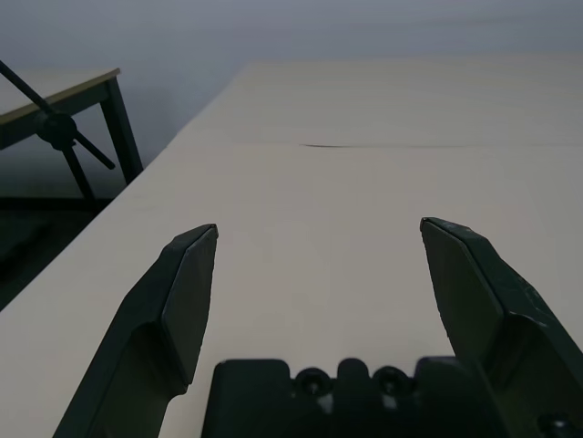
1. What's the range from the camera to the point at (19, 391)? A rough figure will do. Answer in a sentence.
Its depth is about 20 centimeters.
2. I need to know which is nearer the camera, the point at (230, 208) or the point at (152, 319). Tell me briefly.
Going with the point at (152, 319).
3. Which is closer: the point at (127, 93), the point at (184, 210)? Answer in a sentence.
That's the point at (184, 210).
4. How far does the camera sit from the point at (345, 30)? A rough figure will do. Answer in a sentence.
The depth is 104 centimeters.
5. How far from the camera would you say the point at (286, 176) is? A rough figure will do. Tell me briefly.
About 40 centimeters from the camera.
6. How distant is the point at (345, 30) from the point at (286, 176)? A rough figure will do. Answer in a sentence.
They're about 83 centimeters apart.
